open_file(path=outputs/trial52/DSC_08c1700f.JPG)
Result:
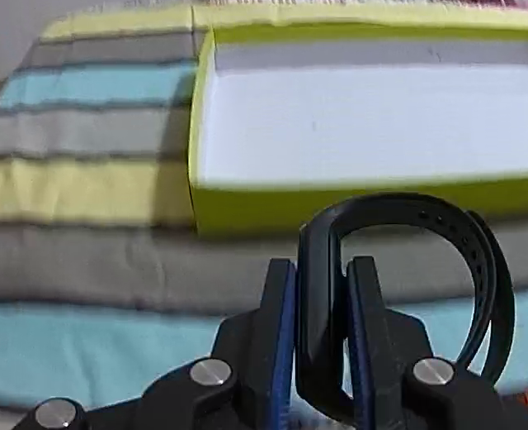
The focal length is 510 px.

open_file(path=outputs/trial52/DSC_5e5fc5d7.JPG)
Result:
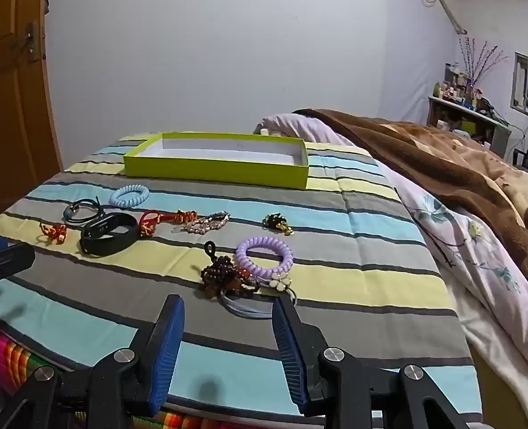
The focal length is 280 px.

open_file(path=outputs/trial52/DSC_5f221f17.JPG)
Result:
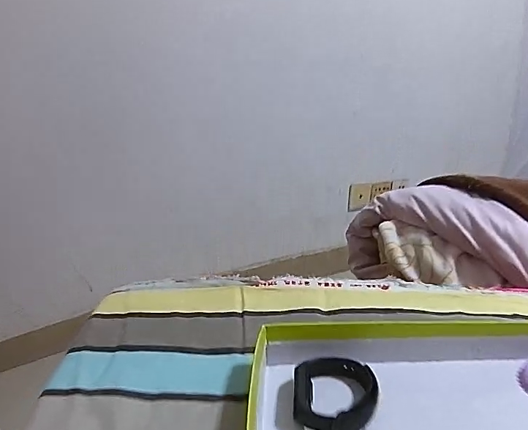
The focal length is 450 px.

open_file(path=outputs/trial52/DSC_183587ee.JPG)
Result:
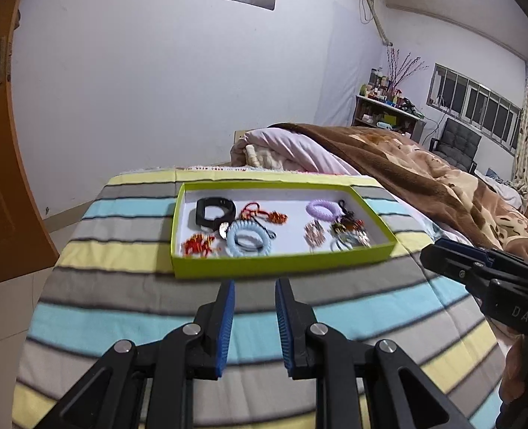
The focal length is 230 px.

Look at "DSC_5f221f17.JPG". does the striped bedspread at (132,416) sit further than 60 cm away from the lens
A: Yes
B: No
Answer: B: No
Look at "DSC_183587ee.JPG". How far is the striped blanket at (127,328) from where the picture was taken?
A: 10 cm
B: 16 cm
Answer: B: 16 cm
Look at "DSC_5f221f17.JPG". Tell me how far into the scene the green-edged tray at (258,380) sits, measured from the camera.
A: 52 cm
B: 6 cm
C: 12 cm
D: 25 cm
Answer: D: 25 cm
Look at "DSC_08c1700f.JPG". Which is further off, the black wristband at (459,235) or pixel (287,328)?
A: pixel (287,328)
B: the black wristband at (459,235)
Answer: B: the black wristband at (459,235)
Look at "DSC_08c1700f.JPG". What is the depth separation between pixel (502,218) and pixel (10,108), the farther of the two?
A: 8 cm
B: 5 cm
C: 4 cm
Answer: A: 8 cm
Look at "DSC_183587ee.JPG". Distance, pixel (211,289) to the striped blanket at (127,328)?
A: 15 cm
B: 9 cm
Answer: B: 9 cm
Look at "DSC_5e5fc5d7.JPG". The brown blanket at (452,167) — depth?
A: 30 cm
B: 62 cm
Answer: B: 62 cm
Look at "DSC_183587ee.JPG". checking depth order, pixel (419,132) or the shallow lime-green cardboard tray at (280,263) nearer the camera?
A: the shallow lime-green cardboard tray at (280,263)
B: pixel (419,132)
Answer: A: the shallow lime-green cardboard tray at (280,263)
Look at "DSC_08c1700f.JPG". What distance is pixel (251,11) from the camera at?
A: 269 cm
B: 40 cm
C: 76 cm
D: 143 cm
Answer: B: 40 cm
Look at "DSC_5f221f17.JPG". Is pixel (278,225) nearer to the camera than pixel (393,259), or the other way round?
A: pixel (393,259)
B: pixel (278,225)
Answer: A: pixel (393,259)
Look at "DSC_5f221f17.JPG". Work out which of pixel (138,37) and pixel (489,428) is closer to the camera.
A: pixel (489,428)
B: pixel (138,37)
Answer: A: pixel (489,428)
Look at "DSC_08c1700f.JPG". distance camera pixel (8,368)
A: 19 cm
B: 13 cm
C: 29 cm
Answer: A: 19 cm
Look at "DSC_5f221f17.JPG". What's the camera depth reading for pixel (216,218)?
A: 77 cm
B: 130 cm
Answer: B: 130 cm
